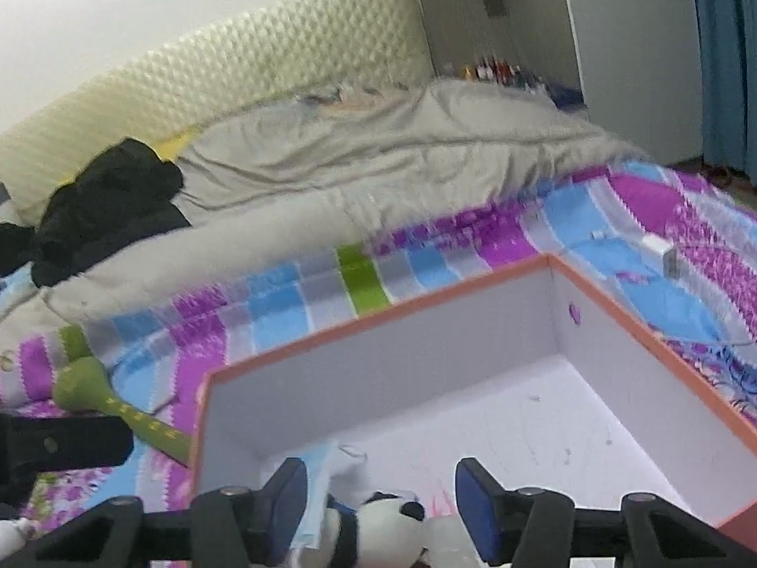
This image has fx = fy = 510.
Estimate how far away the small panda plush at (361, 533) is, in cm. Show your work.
True size ≈ 6.7 cm
Edges: (321, 531), (425, 537)
Apparent size = √((425 − 321)² + (537 − 531)²) = 104 px
Distance = focal length × true size / apparent size = 510 × 6.7 / 104 = 32.9 cm
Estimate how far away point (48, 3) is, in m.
1.37
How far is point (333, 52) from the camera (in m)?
1.72
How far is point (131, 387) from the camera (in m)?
0.67
